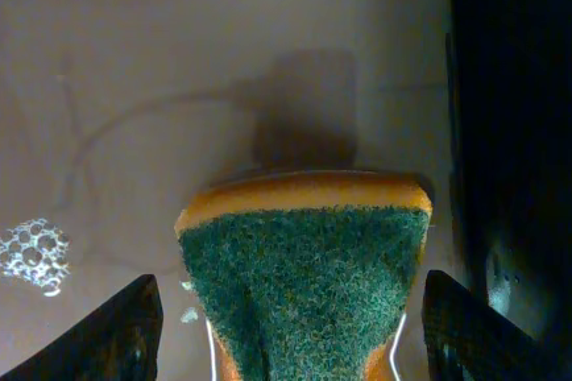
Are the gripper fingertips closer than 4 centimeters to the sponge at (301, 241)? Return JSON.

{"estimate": true}

